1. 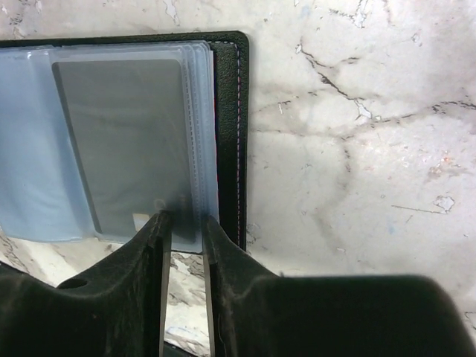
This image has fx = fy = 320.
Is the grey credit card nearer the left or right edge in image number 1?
left

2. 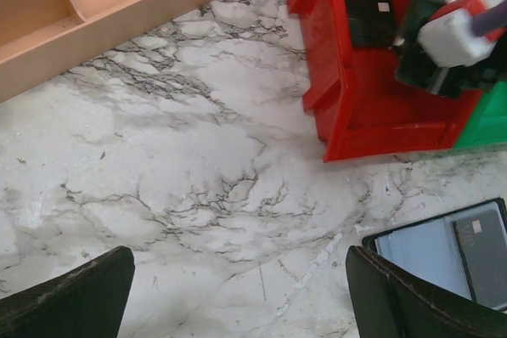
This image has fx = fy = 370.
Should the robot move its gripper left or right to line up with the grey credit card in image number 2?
right

